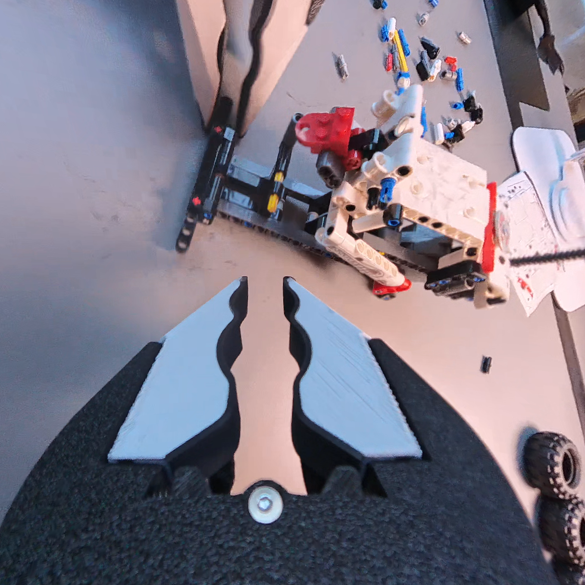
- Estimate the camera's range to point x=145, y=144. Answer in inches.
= 6.7
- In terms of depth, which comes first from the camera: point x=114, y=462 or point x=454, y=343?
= point x=114, y=462
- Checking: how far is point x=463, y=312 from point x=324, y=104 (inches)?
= 8.4
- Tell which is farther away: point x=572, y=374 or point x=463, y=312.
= point x=572, y=374
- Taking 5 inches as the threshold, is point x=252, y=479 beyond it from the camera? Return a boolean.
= True
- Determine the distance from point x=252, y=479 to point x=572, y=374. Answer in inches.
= 15.7
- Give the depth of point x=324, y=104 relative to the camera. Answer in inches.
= 9.7
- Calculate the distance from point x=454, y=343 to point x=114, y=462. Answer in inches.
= 11.0
